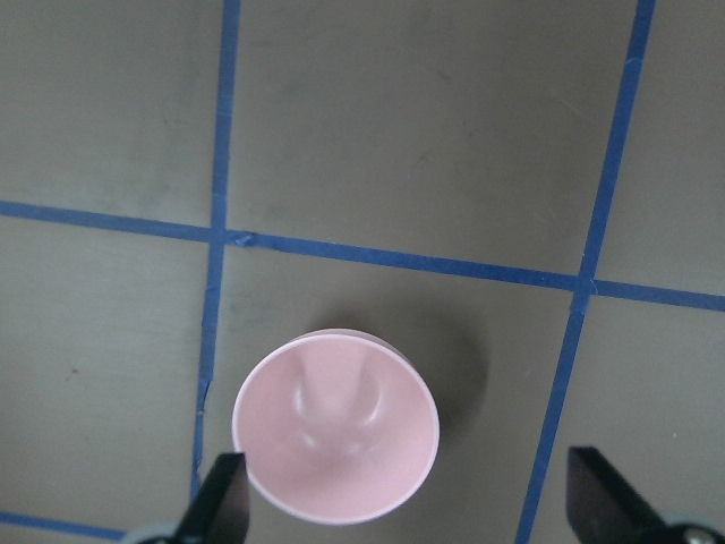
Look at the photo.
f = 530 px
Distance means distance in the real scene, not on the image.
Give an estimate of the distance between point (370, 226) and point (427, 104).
About 0.080 m apart.
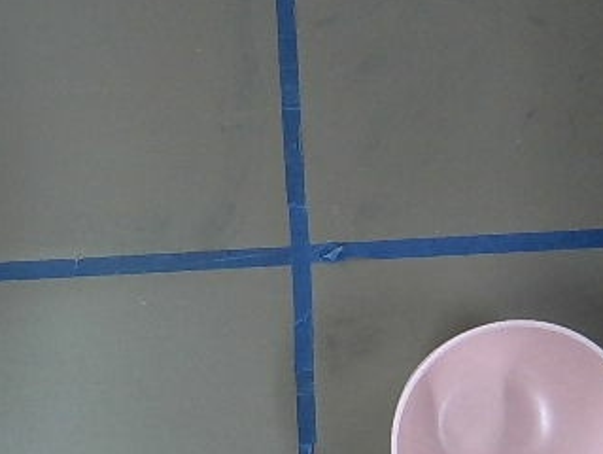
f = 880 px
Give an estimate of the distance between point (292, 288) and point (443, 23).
About 0.156 m apart.
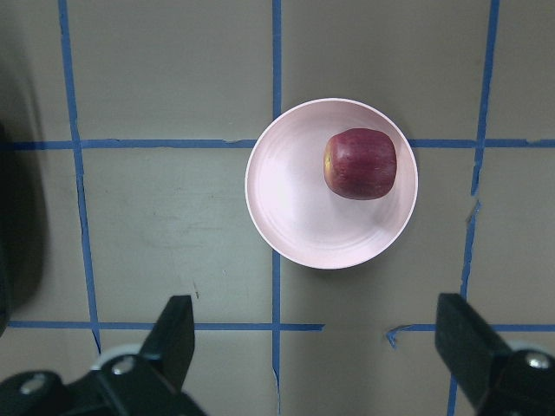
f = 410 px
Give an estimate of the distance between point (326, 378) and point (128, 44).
About 0.482 m apart.
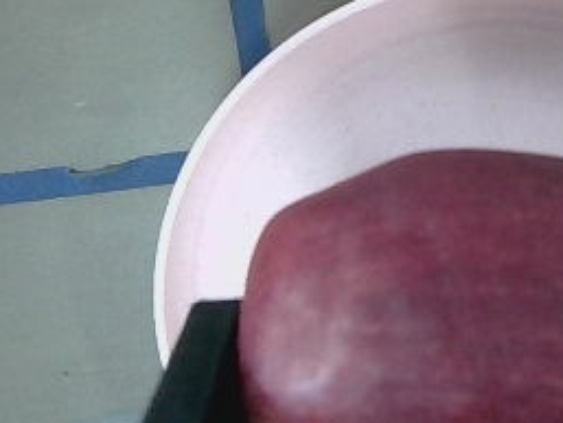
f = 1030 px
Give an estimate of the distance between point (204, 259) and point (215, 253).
About 0.004 m apart.
